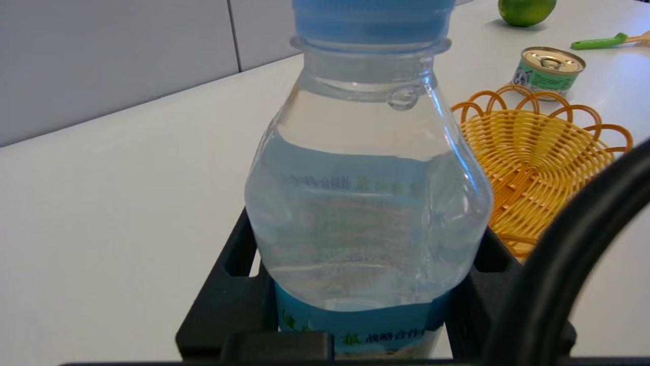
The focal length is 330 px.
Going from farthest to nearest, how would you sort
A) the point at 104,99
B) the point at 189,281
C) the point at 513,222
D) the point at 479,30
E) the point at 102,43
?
1. the point at 479,30
2. the point at 104,99
3. the point at 102,43
4. the point at 513,222
5. the point at 189,281

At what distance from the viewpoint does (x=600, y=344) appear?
18.4cm

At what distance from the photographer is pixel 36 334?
18.1 centimetres

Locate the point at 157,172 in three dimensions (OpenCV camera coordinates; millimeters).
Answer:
(-148, -13, 280)

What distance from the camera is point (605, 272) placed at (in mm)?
217

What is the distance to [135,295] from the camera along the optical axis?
0.199 m

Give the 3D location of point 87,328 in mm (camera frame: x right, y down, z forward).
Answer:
(-137, 80, 184)

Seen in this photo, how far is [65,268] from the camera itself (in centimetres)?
21.1

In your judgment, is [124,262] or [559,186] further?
[559,186]

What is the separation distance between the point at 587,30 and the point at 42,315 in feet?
2.560

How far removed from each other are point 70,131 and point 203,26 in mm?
171

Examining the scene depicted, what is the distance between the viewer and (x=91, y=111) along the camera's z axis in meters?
0.328

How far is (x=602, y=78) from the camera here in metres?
0.425

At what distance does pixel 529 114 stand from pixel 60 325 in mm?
369

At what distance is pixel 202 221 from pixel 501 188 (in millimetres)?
228

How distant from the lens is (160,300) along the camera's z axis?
0.197 meters

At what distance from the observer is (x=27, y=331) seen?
182 millimetres

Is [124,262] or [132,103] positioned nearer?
[124,262]

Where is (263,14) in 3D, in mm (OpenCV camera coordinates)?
(-80, -207, 389)

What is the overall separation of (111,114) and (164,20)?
0.368 ft

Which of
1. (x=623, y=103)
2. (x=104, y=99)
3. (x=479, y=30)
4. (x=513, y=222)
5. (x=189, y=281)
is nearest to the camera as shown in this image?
(x=189, y=281)

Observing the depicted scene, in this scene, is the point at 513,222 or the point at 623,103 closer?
the point at 513,222

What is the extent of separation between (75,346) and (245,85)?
0.302 meters
